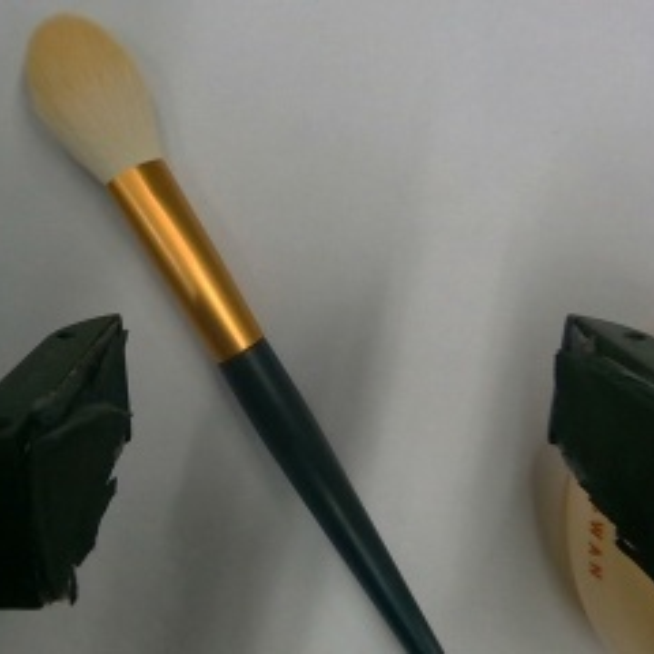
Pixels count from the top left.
Splitting the photo down the middle, which half would be wrong to throw away if the gold ferrule is needed, right or left?
Answer: left
Which side of the frame, right or left, holds the gold ferrule?
Answer: left
